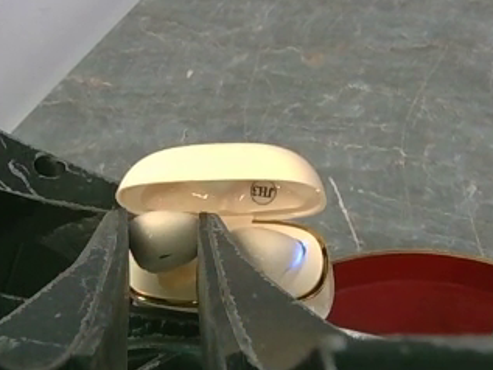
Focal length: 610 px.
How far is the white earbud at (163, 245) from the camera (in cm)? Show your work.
True span ≈ 1.5 cm
Opposite edges: (163, 212), (163, 272)
Span in pixels = 272 − 212 = 60 px
Distance from the camera = focal length × true span ÷ span in pixels = 610 × 1.5 ÷ 60 = 15.2 cm
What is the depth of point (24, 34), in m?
0.728
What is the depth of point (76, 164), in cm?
59.9
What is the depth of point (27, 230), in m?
0.182
